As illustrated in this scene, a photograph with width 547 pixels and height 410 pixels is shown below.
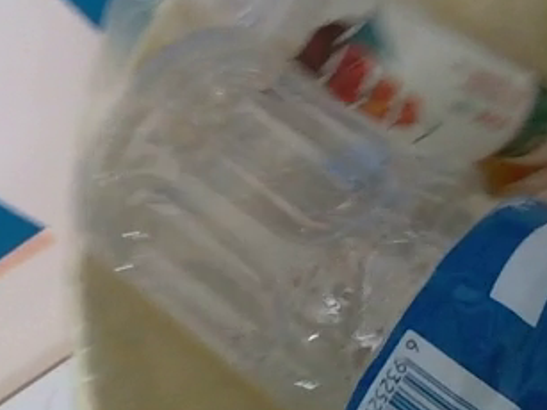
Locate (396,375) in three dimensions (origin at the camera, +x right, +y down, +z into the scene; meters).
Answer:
(0.024, 0.033, 0.143)

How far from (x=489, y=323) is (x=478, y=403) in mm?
15

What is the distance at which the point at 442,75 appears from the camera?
0.223 m

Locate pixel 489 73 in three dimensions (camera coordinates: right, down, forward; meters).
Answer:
(0.072, -0.044, 0.233)

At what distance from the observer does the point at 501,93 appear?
0.240 m

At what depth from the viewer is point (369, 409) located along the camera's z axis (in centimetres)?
14.5

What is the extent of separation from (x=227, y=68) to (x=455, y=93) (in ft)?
0.247

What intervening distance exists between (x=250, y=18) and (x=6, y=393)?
475mm

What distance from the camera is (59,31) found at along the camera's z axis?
1.152ft

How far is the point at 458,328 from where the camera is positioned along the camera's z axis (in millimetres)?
141

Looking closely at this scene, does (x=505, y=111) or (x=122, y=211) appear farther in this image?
(x=505, y=111)

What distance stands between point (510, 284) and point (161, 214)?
0.105 metres

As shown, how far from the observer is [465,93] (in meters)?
0.230

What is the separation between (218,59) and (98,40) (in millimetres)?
178

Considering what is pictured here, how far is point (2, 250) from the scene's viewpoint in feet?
1.509

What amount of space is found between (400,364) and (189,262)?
3.20 inches

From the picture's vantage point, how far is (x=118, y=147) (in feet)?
0.683

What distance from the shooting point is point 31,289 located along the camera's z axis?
1.645 feet

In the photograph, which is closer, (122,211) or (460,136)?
(122,211)

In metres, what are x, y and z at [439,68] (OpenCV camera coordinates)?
(0.053, -0.043, 0.222)
